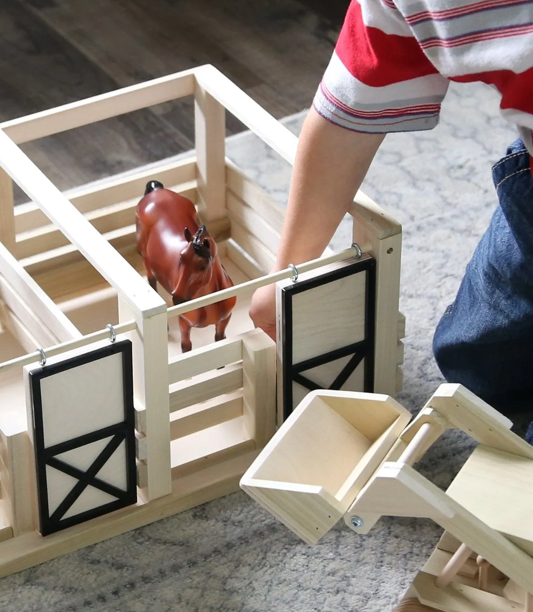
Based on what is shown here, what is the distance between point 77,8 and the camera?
79.2 inches

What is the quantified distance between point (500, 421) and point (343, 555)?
7.7 inches

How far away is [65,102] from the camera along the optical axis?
1.82 metres

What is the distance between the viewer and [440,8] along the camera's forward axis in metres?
1.06

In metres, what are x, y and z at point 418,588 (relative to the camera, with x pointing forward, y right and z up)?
(1.09, 0.11, -0.20)

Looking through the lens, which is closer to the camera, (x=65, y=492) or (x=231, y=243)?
(x=65, y=492)

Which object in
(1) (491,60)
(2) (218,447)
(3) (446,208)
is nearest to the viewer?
(1) (491,60)

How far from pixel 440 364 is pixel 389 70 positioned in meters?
0.31

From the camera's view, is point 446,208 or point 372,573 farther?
point 446,208

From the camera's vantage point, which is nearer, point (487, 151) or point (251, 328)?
point (251, 328)

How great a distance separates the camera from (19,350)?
1.35 metres

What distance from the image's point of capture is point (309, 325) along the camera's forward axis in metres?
1.20

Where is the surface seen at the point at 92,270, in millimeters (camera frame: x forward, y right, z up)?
(1420, -163, 33)

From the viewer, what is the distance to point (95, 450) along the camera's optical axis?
116 centimetres

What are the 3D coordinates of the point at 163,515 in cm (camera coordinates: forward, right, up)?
(123, -8, -17)

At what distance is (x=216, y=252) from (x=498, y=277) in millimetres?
236

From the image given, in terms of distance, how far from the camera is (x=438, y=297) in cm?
148

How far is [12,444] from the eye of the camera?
3.63 ft

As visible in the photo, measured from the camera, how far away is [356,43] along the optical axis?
1149 millimetres

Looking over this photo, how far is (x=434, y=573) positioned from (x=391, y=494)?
128 millimetres

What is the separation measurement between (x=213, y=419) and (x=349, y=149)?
25 cm

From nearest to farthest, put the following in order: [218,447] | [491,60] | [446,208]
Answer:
[491,60], [218,447], [446,208]

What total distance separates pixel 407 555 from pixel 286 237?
0.27m
